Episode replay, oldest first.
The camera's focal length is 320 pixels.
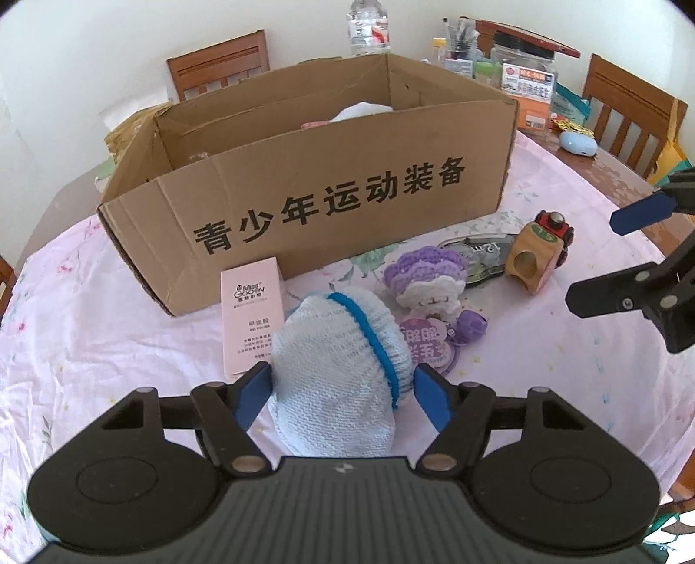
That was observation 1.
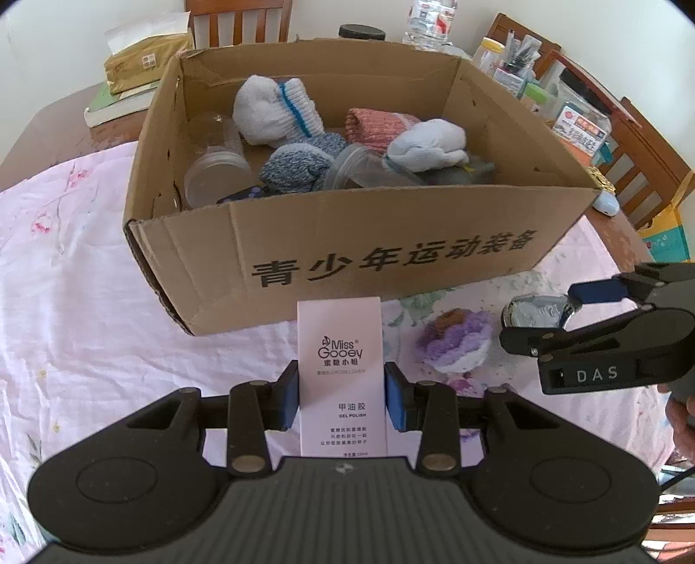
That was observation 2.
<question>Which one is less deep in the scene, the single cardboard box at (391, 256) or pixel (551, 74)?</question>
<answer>the single cardboard box at (391, 256)</answer>
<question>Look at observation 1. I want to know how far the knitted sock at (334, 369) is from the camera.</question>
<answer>13.1cm</answer>
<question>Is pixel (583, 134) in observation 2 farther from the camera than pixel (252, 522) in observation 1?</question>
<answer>yes</answer>
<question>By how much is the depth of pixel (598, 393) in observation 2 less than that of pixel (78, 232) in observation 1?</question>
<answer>12.0cm</answer>
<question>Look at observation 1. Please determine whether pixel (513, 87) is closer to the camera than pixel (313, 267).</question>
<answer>no</answer>
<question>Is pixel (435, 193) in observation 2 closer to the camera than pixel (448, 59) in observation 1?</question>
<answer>yes</answer>
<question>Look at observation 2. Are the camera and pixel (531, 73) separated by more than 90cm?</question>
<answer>no</answer>
